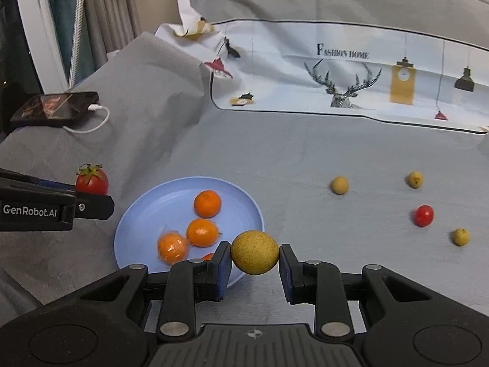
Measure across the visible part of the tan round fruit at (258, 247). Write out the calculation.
Real size ≈ 2.2 cm
Endpoints: (238, 268), (270, 236)
Size in pixels = √((270 − 238)² + (268 − 236)²) = 45 px
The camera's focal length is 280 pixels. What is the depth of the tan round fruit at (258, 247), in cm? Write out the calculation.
Depth = focal length × real size ÷ size in pixels = 280 × 2.2 ÷ 45 = 13.7 cm
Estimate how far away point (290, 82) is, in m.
0.66
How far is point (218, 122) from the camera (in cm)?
57.1
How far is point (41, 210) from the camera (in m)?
0.10
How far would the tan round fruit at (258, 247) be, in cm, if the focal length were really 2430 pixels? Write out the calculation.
Depth = focal length × real size ÷ size in pixels = 2430 × 2.2 ÷ 45 = 118.8 cm
